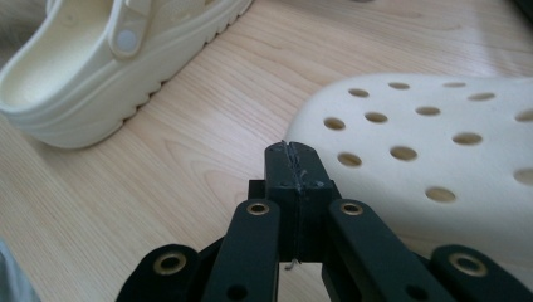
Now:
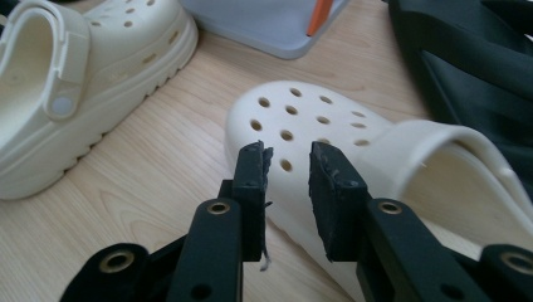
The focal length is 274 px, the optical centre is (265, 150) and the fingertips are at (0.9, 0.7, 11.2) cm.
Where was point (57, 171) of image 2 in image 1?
[116, 120]
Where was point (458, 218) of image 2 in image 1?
out of view
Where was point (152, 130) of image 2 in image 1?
[216, 77]
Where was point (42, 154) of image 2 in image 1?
[103, 97]
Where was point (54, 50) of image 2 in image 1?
out of view
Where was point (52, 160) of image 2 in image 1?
[112, 106]
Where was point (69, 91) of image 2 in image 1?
[135, 23]
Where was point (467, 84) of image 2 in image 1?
out of view
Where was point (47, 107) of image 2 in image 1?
[112, 40]
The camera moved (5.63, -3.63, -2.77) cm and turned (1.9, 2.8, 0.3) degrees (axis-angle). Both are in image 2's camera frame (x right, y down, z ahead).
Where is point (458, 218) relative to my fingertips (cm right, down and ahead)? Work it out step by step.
Same point in image 1: out of view, so can't triangulate
Depth ≈ 15.2 cm
Right of the camera = (x − centre x) × depth ÷ focal length = (458 − 265) × 15.2 ÷ 274 = 10.7 cm
Down from the camera = (y − centre y) × depth ÷ focal length = (218 − 150) × 15.2 ÷ 274 = 3.8 cm
From the fingertips = (right, down, depth) − fingertips = (10.7, 3.8, 15.2) − (0.9, 0.7, 11.2) = (9.8, 3.1, 4.0) cm
Between the fingers? no
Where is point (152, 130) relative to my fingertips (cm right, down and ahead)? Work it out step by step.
Same point in image 1: (216, 77)
Lens distortion: small
Corrected for the turn = (216, 77) rotated by (-1.9, -2.8, -0.3) degrees = (202, 86)
Disparity in x = 202 − 152 = 50 px
Pixels from centre = 202 − 265 = -63 px
Depth = (focal length × move right − pixels from centre × move ahead) ÷ disparity = (274 × 5.63 − (-63) × (-2.77)) ÷ 50 = (1542.62 − 174.51) ÷ 50 = 1368.11 ÷ 50 = 27.4 cm
Right of the camera = (x − centre x) × depth ÷ focal length = (152 − 265) × 27.4 ÷ 274 = -11.3 cm
Down from the camera = (y − centre y) × depth ÷ focal length = (130 − 150) × 27.4 ÷ 274 = -2.0 cm
From the fingertips = (right, down, depth) − fingertips = (-11.3, -2.0, 27.4) − (0.9, 0.7, 11.2) = (-12.2, -2.7, 16.2) cm
Between the fingers? no
